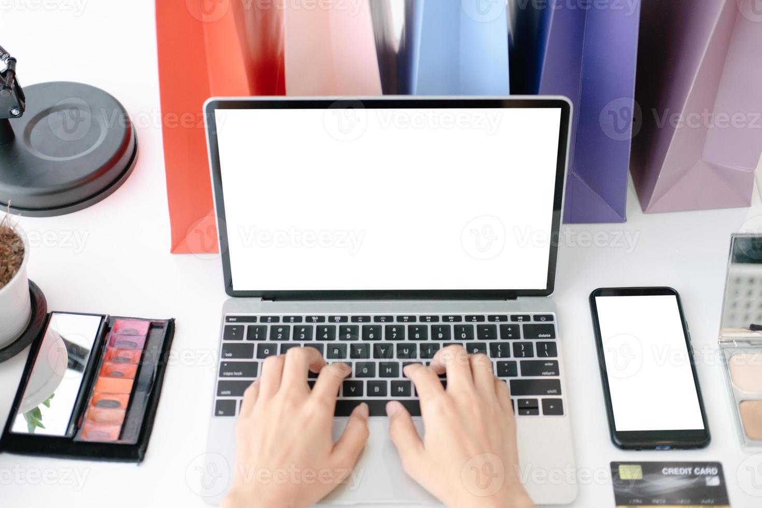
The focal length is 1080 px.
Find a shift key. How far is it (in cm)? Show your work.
Pixel: (535, 387)
Opposite edges: (510, 387), (560, 387)
Apparent size = 560 - 510 = 50 px
True size ≈ 3.9 cm
Depth = focal length × true size / apparent size = 1080 × 3.9 / 50 = 84.2 cm
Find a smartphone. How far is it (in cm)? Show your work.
Pixel: (648, 369)
Opposite edges: (626, 288), (669, 449)
Apparent size = √((669 - 626)² + (449 - 288)²) = 167 px
True size ≈ 13.3 cm
Depth = focal length × true size / apparent size = 1080 × 13.3 / 167 = 86.0 cm
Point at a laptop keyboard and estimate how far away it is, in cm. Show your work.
Pixel: (397, 350)
Opposite edges: (220, 353), (559, 360)
Apparent size = √((559 - 220)² + (360 - 353)²) = 339 px
True size ≈ 27.6 cm
Depth = focal length × true size / apparent size = 1080 × 27.6 / 339 = 87.9 cm
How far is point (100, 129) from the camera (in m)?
0.984
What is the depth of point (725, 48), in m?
0.857
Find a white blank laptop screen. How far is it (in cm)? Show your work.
Pixel: (389, 196)
Opposite edges: (225, 196), (551, 196)
Apparent size = 551 - 225 = 326 px
True size ≈ 26.5 cm
Depth = focal length × true size / apparent size = 1080 × 26.5 / 326 = 87.8 cm
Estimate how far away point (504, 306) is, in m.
0.906
